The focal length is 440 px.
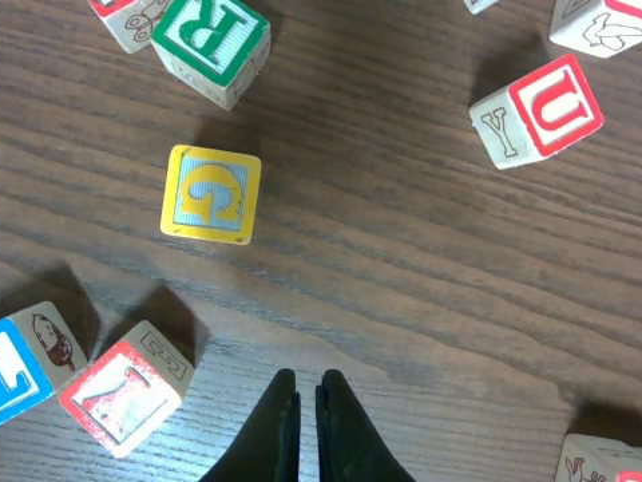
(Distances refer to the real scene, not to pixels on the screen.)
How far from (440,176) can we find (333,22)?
0.08m

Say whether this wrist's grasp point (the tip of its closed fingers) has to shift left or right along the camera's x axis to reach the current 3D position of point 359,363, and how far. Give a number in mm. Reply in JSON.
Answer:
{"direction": "right", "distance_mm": 21}

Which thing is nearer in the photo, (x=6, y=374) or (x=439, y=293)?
(x=6, y=374)

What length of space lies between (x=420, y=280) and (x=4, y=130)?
175 mm

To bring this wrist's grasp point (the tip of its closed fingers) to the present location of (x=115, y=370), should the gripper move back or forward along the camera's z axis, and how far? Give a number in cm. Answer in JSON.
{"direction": "forward", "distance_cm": 4.5}

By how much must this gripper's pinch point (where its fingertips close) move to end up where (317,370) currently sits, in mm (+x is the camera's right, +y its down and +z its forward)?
(3, 20, 87)

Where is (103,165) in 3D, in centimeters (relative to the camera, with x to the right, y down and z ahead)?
(-8.5, -2.9, 16.6)

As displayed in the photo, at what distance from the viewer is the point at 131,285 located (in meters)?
0.17

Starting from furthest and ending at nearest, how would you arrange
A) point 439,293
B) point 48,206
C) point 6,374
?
point 439,293, point 48,206, point 6,374

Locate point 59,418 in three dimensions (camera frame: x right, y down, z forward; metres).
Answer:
(-0.104, 0.070, 0.167)

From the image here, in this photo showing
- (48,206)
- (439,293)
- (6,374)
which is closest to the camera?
(6,374)

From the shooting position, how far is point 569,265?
0.647 ft

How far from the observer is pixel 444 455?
19.2cm

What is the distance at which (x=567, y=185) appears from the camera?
0.641ft

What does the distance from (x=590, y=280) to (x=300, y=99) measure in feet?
0.50

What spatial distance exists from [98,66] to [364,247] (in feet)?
0.42

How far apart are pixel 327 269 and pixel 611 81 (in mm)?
153

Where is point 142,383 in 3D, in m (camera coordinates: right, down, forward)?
(-0.060, 0.048, 0.142)

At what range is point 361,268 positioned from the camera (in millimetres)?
183

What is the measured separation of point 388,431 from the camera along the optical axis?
18.8 cm

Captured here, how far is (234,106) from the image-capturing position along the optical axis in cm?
17.2

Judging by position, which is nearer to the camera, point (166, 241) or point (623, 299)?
point (166, 241)

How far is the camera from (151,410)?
0.469ft

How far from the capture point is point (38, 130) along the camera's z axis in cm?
16.2

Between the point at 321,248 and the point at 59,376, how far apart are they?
0.346 ft

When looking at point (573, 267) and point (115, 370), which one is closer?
point (115, 370)

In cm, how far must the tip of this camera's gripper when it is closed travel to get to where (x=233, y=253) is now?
9.0
